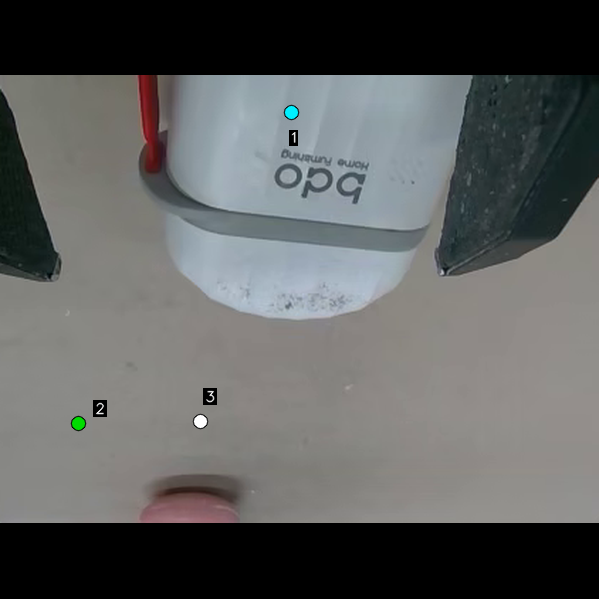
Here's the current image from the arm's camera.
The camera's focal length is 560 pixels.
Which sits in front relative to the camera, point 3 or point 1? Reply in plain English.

Between point 3 and point 1, the lens is nearest to point 1.

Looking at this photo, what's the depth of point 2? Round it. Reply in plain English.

Point 2 sits 23 centimetres from the camera.

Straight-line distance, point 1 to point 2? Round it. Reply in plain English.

In the real scene, point 1 and point 2 are separated by 18 centimetres, point to point.

